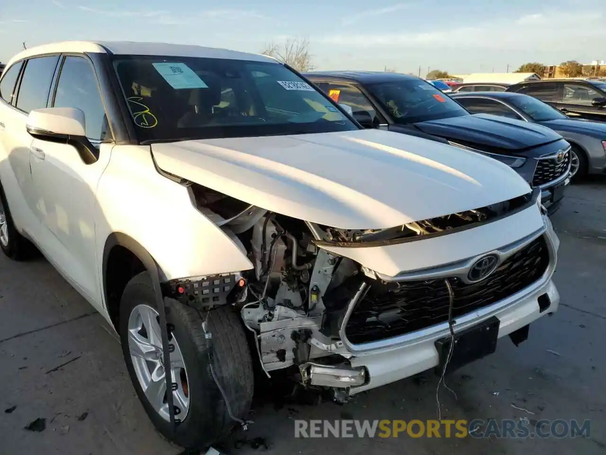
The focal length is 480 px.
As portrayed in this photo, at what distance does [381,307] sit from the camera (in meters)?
2.07

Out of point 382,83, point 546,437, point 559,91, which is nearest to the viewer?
point 546,437

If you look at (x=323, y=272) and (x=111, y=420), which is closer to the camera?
(x=323, y=272)

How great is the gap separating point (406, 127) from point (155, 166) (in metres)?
4.15

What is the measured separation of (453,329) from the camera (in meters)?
2.10

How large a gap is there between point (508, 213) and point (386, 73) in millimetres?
4885

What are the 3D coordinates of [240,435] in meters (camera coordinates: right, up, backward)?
(-0.31, -1.01, -2.36)

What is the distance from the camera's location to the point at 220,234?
190cm

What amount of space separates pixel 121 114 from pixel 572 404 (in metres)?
2.84

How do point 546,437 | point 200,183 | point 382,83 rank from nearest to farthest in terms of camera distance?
1. point 200,183
2. point 546,437
3. point 382,83

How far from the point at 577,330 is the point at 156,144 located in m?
3.03

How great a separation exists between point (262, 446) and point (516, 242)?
4.95 ft

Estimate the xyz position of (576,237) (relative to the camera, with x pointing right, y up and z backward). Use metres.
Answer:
(3.04, -0.11, -5.36)

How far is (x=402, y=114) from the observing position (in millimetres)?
5957

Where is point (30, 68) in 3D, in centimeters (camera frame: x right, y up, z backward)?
(-211, 123, -373)

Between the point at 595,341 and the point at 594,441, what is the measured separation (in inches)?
42.0

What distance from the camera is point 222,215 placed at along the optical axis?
2148 millimetres

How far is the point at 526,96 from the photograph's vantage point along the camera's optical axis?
8.30m

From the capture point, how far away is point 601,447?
7.61 feet

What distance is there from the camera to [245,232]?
2211 mm

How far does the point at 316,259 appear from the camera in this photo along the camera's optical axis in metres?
2.01

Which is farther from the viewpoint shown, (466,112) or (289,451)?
(466,112)

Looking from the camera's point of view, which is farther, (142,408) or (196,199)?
(142,408)
